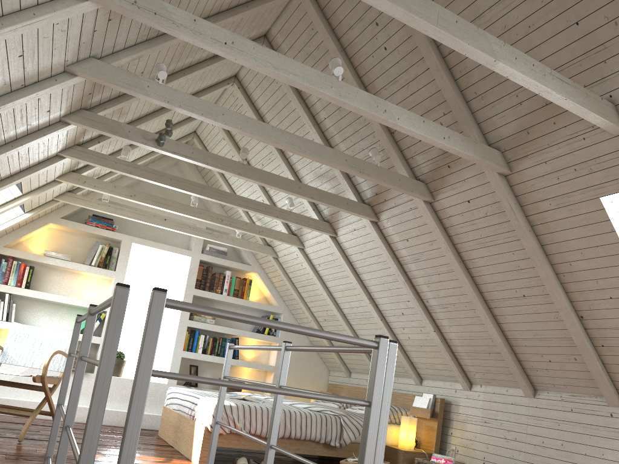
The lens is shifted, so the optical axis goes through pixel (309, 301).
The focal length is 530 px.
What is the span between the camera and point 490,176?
280 cm

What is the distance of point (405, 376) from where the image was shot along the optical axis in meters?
4.88

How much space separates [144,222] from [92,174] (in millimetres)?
586

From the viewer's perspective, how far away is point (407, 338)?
4462 millimetres

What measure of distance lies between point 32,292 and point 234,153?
2.23m

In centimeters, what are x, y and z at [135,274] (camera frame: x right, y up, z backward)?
(-185, 28, -563)

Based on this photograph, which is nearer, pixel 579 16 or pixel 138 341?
pixel 579 16

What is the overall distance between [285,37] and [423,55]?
114 cm

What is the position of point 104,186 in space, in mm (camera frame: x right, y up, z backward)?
(-1591, 885, -4120)

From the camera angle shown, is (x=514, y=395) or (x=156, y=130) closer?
(x=514, y=395)

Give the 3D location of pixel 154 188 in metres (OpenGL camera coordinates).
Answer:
(-1.64, 1.19, -5.63)

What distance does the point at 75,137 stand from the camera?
11.0 ft

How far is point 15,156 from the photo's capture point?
3066mm

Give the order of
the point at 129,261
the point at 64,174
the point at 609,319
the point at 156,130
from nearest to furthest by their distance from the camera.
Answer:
the point at 609,319 < the point at 64,174 < the point at 156,130 < the point at 129,261

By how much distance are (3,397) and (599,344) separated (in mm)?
4655

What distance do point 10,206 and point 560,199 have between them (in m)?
3.64

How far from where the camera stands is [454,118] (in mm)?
2807

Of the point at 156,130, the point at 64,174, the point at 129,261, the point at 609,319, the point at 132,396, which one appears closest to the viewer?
the point at 132,396

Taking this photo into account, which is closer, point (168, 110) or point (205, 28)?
point (205, 28)

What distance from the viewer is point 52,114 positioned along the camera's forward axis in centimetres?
279

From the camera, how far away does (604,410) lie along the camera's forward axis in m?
3.15

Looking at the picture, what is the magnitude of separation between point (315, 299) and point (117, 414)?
2.19 m

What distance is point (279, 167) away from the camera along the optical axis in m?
4.40
